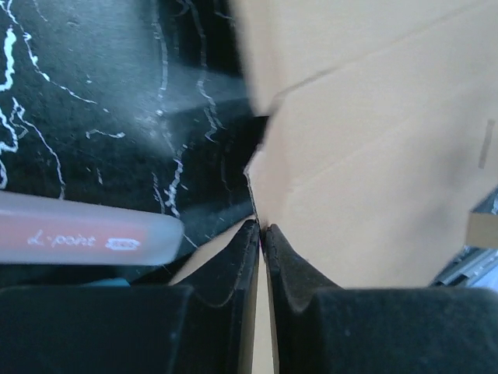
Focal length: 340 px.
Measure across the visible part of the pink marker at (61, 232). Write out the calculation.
Real span ≈ 2.3 cm
Edges: (60, 263), (63, 200)
Apparent span = √((63 - 60)² + (263 - 200)²) = 63 px
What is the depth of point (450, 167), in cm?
35.4
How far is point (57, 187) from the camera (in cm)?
12.3
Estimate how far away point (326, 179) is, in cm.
23.3
